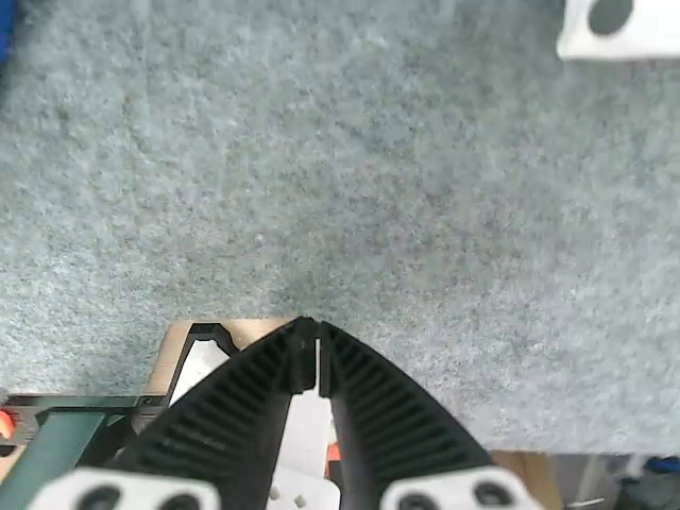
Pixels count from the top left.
Distance of the spot at (500,322) from the lens (m)? Answer: 0.21 m
Need depth of the spot at (454,158) from the camera. Give it in m. Answer: 0.17 m
What depth does the camera see the spot at (592,313) at (m)? Answer: 0.20 m
The spot at (257,160) closer than the spot at (23,437)? (yes/no) Answer: Yes
